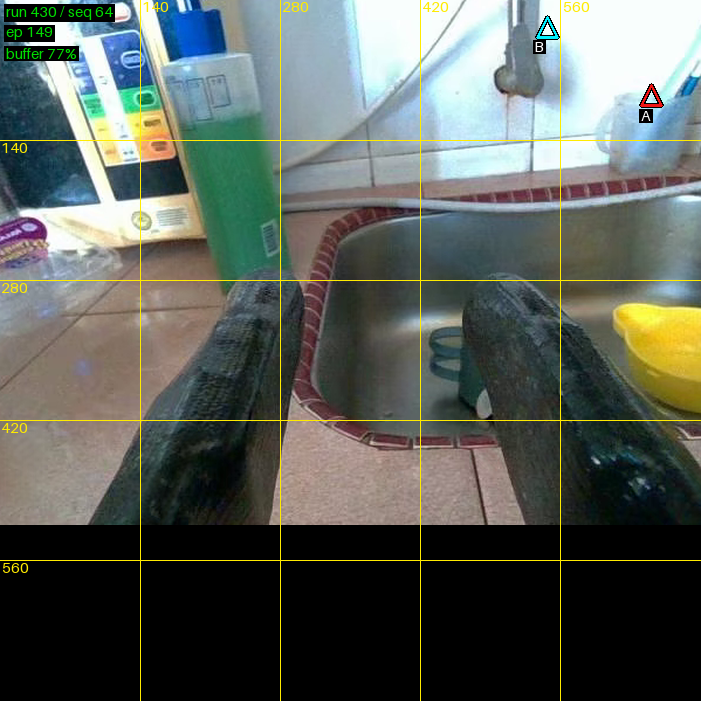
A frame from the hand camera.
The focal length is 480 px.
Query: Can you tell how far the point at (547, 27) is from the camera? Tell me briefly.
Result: Roughly 0.498 m.
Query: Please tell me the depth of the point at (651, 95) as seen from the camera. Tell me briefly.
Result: The camera is 0.485 m from the point at (651, 95).
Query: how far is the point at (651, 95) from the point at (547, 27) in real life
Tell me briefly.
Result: roughly 0.129 m
